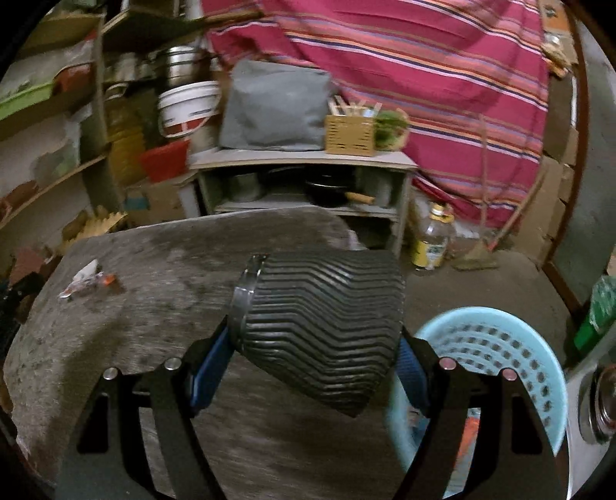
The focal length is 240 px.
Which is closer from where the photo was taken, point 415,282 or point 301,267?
point 301,267

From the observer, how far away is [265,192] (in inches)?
37.28

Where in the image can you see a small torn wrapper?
(87,283)

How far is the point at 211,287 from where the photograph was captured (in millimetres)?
311

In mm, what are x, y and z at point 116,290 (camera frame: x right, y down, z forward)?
(-330, 65, 303)

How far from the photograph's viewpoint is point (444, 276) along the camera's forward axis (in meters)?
1.018

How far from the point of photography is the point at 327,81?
2.051 ft

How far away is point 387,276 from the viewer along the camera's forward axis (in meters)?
0.107

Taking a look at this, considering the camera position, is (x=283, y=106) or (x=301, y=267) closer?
(x=301, y=267)

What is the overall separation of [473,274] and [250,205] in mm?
1131

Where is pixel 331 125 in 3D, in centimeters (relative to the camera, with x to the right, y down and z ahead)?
(7.0, -40.2, 66.7)

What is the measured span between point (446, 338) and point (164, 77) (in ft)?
4.190

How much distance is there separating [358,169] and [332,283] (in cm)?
85.2

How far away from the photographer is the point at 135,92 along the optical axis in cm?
71.0

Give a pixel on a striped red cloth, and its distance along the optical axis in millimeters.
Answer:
(404,77), 768 millimeters

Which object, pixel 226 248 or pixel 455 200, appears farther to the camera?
pixel 455 200

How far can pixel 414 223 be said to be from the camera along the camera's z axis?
3.389ft

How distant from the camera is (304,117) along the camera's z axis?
69.3cm

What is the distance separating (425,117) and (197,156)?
1.042 metres
